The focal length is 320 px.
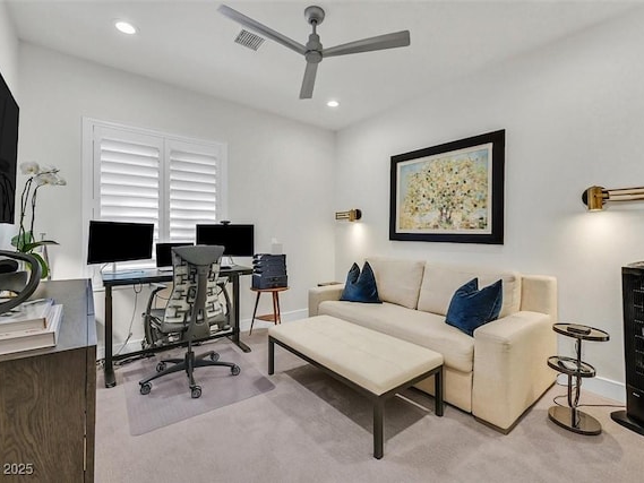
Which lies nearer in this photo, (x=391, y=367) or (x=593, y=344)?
(x=391, y=367)

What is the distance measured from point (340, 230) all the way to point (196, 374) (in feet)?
8.90

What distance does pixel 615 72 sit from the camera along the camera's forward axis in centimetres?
228

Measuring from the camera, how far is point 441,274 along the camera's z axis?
10.1 ft

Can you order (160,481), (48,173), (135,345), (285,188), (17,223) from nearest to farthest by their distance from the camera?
(160,481) → (48,173) → (17,223) → (135,345) → (285,188)

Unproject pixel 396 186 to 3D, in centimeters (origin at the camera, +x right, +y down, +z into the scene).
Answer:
(90, -67, 386)

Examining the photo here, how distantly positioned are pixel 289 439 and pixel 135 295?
2.27 m

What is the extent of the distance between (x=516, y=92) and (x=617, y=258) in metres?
1.60

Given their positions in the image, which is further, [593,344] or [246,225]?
[246,225]

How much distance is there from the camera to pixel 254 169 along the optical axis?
13.4 ft

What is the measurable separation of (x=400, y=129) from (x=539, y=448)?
327 centimetres

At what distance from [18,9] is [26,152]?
1051 millimetres

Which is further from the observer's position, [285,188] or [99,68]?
[285,188]

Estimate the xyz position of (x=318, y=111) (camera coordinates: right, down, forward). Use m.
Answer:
(-0.04, -1.66, 4.14)

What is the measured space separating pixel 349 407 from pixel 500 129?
2.72m

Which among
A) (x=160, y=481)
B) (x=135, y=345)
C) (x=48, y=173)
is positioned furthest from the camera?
(x=135, y=345)

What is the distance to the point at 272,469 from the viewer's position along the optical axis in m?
1.71

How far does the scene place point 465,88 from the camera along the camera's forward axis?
10.5ft

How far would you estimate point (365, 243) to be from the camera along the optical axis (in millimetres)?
4347

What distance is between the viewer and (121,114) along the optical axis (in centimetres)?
322

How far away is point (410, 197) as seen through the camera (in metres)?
3.71

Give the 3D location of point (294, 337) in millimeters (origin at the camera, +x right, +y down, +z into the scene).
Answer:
(-209, 756, 2549)

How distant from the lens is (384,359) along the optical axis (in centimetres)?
208
